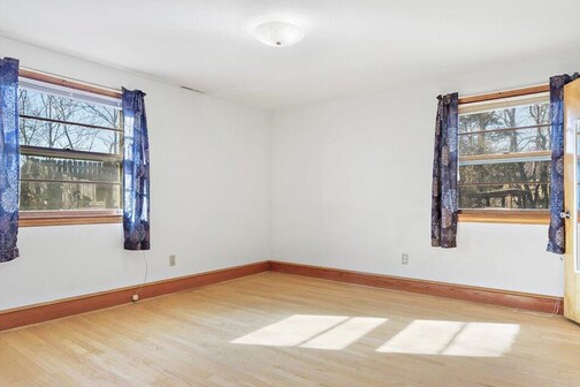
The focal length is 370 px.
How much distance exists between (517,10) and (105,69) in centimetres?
371

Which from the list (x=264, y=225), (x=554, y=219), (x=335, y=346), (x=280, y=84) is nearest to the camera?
(x=335, y=346)

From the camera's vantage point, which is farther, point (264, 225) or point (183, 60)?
point (264, 225)

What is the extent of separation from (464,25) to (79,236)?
3868 millimetres

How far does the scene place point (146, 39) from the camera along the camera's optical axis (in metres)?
3.22

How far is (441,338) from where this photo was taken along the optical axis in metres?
2.77

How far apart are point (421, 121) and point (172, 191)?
3037mm

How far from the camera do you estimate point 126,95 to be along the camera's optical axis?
396 cm

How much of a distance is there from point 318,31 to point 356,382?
255cm

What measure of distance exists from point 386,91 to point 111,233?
350cm

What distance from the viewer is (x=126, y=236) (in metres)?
3.93

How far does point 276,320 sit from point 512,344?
192 centimetres

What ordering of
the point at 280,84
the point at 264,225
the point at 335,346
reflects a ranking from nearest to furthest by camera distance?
the point at 335,346
the point at 280,84
the point at 264,225

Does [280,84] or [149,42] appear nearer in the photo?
[149,42]

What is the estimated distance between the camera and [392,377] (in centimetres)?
216

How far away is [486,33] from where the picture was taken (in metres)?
2.91

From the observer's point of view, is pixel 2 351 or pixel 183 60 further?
pixel 183 60

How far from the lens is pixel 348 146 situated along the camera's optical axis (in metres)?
4.88

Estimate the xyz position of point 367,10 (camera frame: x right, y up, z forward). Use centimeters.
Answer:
(56, 129, 261)

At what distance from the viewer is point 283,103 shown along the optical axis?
5.25 metres

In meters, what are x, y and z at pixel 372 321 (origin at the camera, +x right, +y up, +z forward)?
(0.74, -1.15, 3.19)

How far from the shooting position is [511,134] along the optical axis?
144 inches

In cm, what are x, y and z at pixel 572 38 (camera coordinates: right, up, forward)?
(236, 129, 293)
